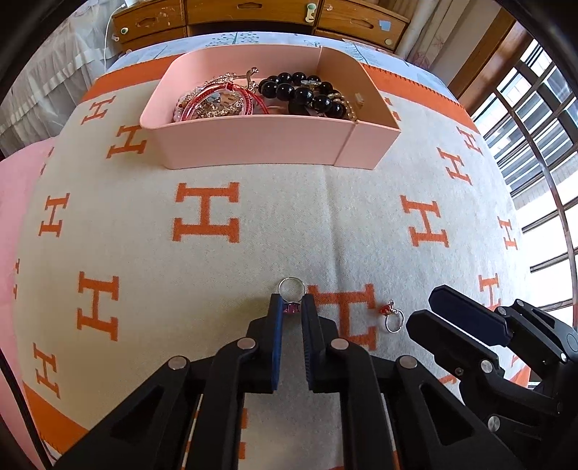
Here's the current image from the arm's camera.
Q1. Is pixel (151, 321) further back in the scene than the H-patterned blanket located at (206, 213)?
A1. no

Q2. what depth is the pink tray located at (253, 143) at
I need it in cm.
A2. Approximately 13.4 centimetres.

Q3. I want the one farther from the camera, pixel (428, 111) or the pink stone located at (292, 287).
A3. Pixel (428, 111) is further.

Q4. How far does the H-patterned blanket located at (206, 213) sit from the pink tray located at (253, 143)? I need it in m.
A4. It comes to 0.056 metres.

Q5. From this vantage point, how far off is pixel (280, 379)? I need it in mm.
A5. It's about 116 millimetres away.

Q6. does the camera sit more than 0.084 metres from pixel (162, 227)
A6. yes

